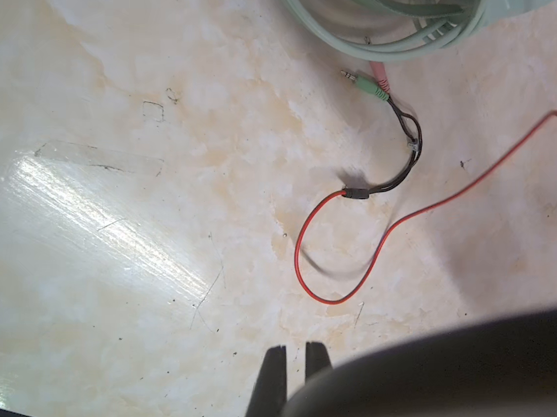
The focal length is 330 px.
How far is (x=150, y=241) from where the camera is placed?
0.814 ft

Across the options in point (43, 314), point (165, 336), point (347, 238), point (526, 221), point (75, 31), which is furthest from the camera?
point (526, 221)

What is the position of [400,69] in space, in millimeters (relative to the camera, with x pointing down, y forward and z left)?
(-109, 263, -102)

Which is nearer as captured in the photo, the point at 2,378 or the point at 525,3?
the point at 525,3

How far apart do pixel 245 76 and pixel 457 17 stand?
0.143 meters

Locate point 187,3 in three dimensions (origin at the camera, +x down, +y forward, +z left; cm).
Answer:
(-11.4, 18.9, 5.4)

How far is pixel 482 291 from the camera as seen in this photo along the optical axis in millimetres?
476

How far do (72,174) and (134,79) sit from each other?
6.8 cm

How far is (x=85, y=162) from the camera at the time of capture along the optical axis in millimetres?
208

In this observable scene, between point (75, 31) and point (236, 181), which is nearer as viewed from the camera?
point (75, 31)

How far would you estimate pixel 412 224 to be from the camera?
35.3 centimetres

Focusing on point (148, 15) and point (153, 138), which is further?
point (153, 138)

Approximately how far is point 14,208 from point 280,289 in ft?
0.689

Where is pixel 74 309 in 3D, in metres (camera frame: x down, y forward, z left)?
(0.067, 0.250, 0.146)

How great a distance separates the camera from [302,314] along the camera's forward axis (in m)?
0.346

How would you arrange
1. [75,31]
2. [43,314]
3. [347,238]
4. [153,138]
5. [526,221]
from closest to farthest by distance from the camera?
[75,31], [153,138], [43,314], [347,238], [526,221]

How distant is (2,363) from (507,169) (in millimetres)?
502

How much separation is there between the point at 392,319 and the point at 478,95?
259mm

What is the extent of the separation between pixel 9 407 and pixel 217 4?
30.9cm

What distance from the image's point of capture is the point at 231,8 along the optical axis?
0.650 feet

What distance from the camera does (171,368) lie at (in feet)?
1.016

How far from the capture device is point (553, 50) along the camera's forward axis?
0.323 m

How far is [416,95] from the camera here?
0.920ft
